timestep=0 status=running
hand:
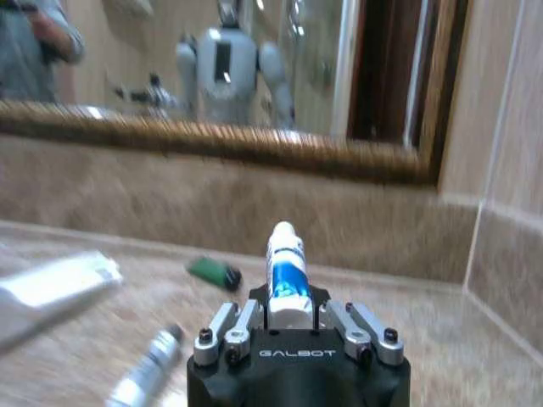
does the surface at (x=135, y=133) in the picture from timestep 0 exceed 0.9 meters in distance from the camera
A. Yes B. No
B
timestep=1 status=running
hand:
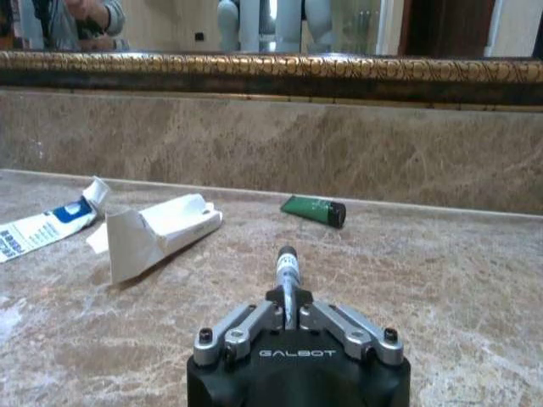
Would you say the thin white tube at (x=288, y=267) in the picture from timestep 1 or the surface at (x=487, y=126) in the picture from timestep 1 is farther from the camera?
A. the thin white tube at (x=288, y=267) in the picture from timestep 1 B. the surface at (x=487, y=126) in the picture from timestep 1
B
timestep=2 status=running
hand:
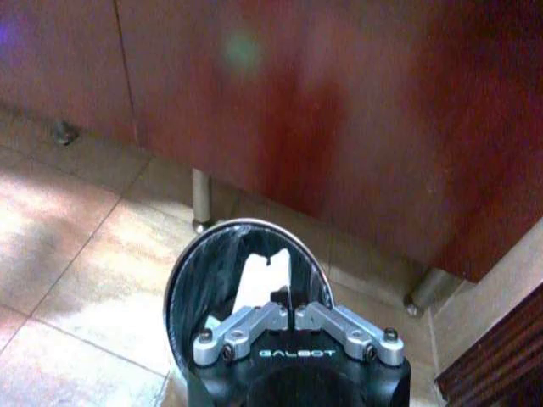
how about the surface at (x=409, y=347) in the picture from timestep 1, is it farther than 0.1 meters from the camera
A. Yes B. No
A
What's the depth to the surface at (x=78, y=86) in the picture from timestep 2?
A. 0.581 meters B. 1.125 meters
A
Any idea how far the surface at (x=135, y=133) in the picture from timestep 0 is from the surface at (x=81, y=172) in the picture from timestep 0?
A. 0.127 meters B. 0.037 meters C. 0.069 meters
A
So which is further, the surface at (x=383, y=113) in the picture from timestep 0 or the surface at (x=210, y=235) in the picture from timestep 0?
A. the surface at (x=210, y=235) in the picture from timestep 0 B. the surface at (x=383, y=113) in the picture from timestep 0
B
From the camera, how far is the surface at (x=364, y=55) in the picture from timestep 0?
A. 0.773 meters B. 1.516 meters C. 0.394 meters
B
